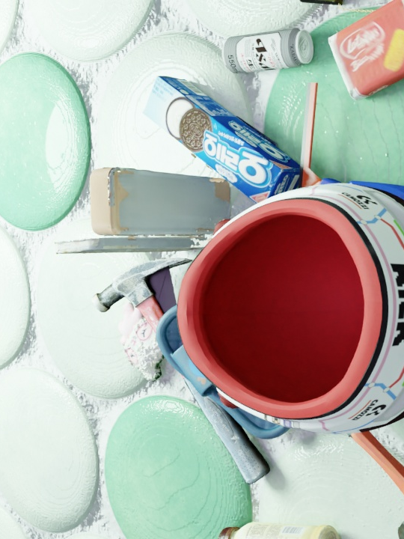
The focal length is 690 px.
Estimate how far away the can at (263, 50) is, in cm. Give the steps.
Opposite edges: (224, 57), (313, 44)
Physical size ≈ 10.7 cm
Apparent size = sqrt((313 - 224)^2 + (57 - 44)^2) = 90 px
Depth = focal length * physical size / apparent size = 690 * 10.7 / 90 = 82.0 cm
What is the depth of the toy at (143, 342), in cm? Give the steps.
Opposite edges: (129, 304), (150, 381)
Physical size ≈ 11.4 cm
Apparent size = sqrt((150 - 129)^2 + (381 - 304)^2) = 80 px
Depth = focal length * physical size / apparent size = 690 * 11.4 / 80 = 98.3 cm
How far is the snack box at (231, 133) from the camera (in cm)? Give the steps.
Opposite edges: (154, 80), (293, 189)
Physical size ≈ 22.0 cm
Apparent size = sqrt((293 - 154)^2 + (189 - 80)^2) = 177 px
Depth = focal length * physical size / apparent size = 690 * 22.0 / 177 = 85.8 cm
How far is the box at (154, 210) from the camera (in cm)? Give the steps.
Opposite edges: (57, 252), (231, 188)
Physical size ≈ 22.1 cm
Apparent size = sqrt((231 - 57)^2 + (252 - 188)^2) = 185 px
Depth = focal length * physical size / apparent size = 690 * 22.1 / 185 = 82.4 cm
